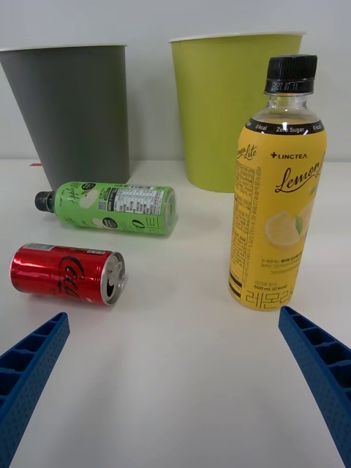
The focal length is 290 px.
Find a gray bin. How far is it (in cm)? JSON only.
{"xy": [74, 112], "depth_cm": 42.7}
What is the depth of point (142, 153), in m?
0.678
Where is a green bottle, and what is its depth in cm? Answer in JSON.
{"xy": [118, 207], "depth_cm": 37.0}
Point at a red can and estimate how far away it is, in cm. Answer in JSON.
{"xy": [99, 276], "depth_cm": 26.3}
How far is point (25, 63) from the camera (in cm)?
37.5
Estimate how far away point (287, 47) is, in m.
0.382
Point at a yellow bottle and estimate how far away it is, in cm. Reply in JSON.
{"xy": [281, 159], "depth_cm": 19.3}
